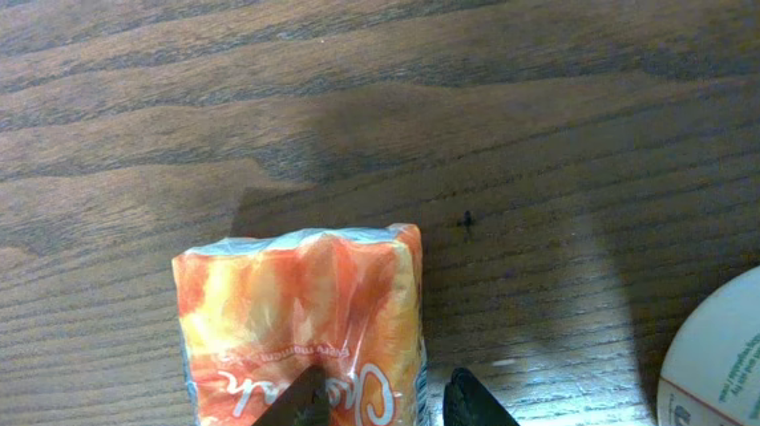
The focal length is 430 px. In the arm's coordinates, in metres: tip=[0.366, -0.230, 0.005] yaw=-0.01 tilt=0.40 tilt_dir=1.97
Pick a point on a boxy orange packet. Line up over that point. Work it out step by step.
Boxy orange packet: at (300, 299)
Spot straight below the gripper: (378, 391)
Offset right in the image ≈ -0.013 m
Offset up in the image ≈ 0.023 m
Image right, in the arm's axes = (cos(yaw), sin(yaw)) = (cos(-0.01), sin(-0.01)) = (1.000, -0.010)
Image up, in the arm's axes = (-sin(yaw), cos(yaw)) = (0.010, 1.000)
Move = offset right × image right + offset up × image up = -0.013 × (1.000, -0.010) + 0.023 × (0.010, 1.000) = (-0.013, 0.023) m
New position = tip + move = (0.366, -0.230) + (-0.013, 0.023) = (0.353, -0.207) m
Length of the move = √((-0.013)² + 0.023²) = 0.026 m
Lined up before the move (within 0.02 m)? 0.026 ≥ 0.02, so no
